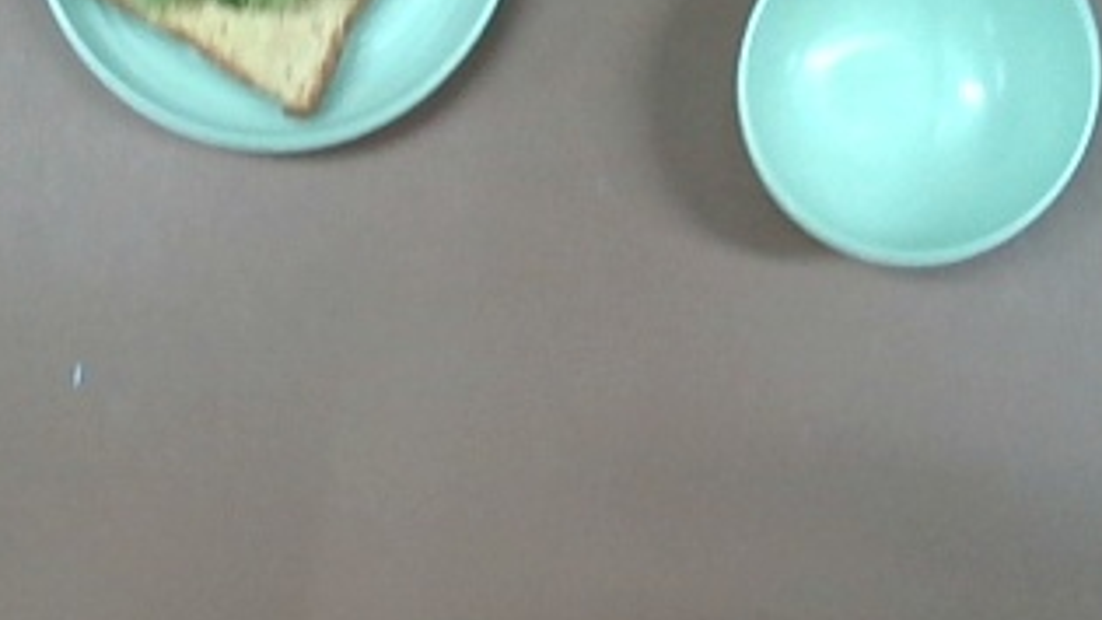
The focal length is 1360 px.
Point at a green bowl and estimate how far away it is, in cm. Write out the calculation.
Pixel: (921, 71)
Edge pixels: (739, 78), (1100, 78)
Apparent span = 1100 - 739 = 361 px
True span ≈ 13.4 cm
Distance = focal length × true span / apparent span = 1360 × 13.4 / 361 = 50.5 cm
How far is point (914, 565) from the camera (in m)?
0.576
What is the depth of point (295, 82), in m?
0.544
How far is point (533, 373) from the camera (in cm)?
57.5
